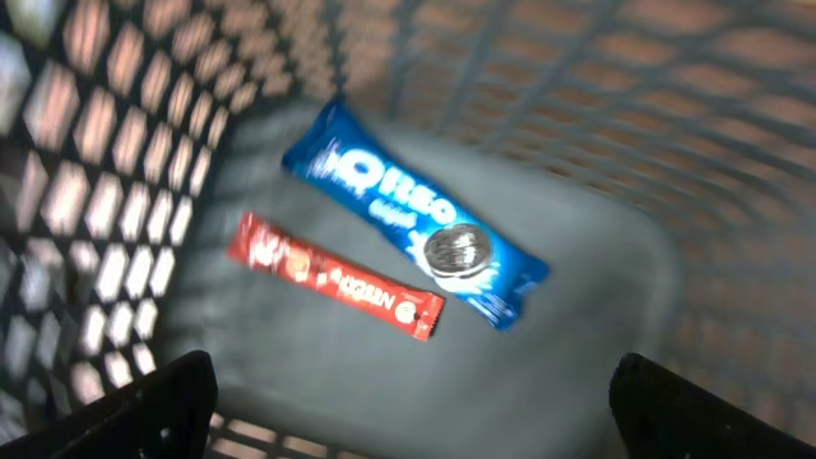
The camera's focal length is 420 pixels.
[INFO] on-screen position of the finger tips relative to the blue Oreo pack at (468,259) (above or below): Below
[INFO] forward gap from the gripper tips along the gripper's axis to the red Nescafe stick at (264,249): 184 mm
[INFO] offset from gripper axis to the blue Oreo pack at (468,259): Right by 41 mm, down by 74 mm
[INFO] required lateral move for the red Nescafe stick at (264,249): Left
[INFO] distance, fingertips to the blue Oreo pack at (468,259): 200 mm
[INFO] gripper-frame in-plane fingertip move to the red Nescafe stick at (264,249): Left by 103 mm, down by 68 mm
